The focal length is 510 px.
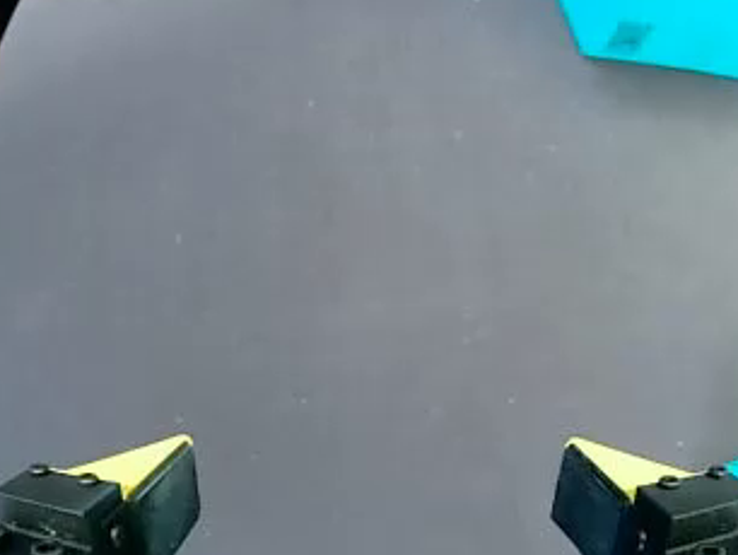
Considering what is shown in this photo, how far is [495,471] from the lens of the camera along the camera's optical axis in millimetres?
327

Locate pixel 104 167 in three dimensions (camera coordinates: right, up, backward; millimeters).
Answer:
(-226, 92, -386)

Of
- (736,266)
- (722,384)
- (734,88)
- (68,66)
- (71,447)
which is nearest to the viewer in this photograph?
(71,447)

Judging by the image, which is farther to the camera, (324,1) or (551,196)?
(324,1)

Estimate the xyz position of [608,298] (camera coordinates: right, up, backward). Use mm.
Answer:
(189, -17, -371)

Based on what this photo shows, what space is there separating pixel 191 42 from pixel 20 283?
0.897ft

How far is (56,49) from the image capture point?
0.43 m

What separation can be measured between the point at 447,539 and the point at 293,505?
0.11m

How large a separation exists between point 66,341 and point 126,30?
320 mm

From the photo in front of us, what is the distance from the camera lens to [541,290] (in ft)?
1.21

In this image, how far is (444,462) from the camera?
32.8cm

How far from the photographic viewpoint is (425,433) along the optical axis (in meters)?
0.33

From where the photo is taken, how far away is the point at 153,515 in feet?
0.28

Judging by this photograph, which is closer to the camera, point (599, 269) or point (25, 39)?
point (599, 269)

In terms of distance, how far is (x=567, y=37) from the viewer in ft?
1.51

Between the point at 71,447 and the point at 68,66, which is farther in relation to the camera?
the point at 68,66

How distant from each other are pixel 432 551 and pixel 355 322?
0.558 ft

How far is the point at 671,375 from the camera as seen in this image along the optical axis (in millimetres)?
353

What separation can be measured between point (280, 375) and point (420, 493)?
125 mm

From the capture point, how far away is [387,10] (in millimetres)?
456

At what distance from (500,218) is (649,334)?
15.6 cm

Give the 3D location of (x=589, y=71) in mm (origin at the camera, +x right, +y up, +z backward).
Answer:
(221, 206, -447)

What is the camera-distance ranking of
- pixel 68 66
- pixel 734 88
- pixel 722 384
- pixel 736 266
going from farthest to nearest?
pixel 734 88 > pixel 68 66 > pixel 736 266 > pixel 722 384
